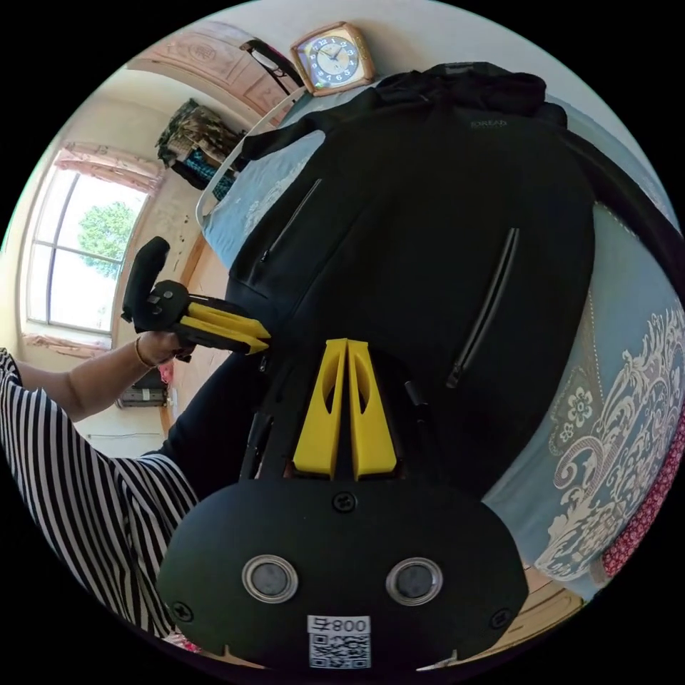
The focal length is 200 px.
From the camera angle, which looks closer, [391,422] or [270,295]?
[391,422]

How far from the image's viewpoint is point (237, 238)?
15.59 inches

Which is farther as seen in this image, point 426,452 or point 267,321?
point 267,321

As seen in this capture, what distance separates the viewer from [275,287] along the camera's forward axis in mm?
268

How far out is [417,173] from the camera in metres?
0.189

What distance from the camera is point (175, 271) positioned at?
200.4cm

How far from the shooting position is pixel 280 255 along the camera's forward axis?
278mm

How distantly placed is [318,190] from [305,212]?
4.7cm

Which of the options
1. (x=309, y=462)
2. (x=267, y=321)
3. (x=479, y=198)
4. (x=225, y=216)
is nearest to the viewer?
(x=309, y=462)

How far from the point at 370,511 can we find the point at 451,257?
20.1cm

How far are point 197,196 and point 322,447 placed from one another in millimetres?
2923

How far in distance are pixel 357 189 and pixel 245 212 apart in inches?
13.75

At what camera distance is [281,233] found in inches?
11.40

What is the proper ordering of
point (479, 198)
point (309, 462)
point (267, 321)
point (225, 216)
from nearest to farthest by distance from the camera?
1. point (309, 462)
2. point (479, 198)
3. point (267, 321)
4. point (225, 216)

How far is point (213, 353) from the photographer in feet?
4.872

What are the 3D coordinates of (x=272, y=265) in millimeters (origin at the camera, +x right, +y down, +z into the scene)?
(-115, -127, 282)

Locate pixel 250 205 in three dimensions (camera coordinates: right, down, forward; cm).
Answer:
(-24.1, -35.8, 39.6)

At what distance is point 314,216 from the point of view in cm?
26.1

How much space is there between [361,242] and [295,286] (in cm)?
10.0

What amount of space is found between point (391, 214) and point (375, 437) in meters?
0.235

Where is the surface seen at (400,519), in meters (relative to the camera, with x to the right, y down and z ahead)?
(0.014, 0.044, 0.040)

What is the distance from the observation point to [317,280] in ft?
0.764

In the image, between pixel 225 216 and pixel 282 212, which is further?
pixel 225 216
